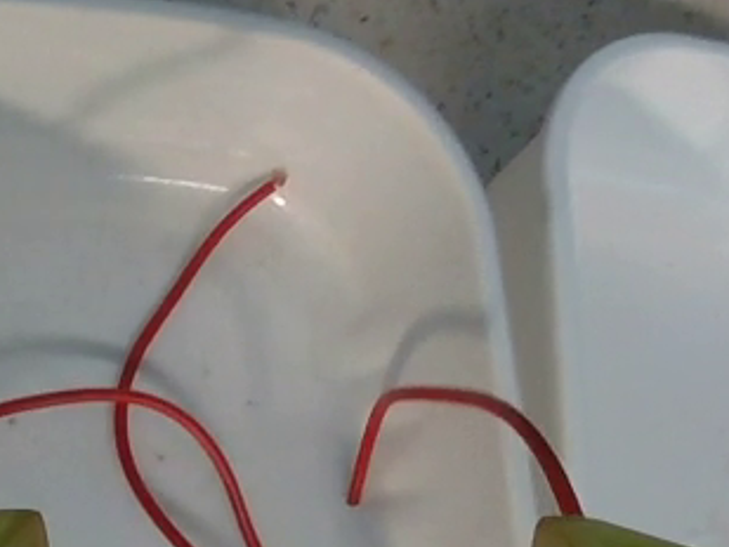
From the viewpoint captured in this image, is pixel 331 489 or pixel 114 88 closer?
pixel 114 88

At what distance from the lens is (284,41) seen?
0.198 meters

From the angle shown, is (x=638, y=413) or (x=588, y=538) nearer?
(x=588, y=538)

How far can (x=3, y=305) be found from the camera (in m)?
0.218

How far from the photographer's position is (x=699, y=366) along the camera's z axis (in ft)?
0.964

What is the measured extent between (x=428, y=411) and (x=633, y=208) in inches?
4.71

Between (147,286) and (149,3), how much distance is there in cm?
7.6

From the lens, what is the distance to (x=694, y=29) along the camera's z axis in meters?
0.346

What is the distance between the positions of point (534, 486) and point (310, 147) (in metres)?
0.095

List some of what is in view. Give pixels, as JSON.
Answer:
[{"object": "single red cable", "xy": [123, 397]}]

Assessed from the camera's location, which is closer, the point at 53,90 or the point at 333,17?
the point at 53,90

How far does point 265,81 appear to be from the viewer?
208 millimetres

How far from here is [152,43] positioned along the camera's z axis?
0.194m

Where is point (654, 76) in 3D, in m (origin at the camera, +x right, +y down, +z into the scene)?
(0.077, -0.053, 0.251)

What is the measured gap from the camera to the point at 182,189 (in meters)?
0.241

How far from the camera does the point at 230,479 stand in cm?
22.7

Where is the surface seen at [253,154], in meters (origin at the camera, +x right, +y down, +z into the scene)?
(-0.029, -0.031, 0.234)

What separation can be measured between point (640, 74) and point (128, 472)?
0.166m
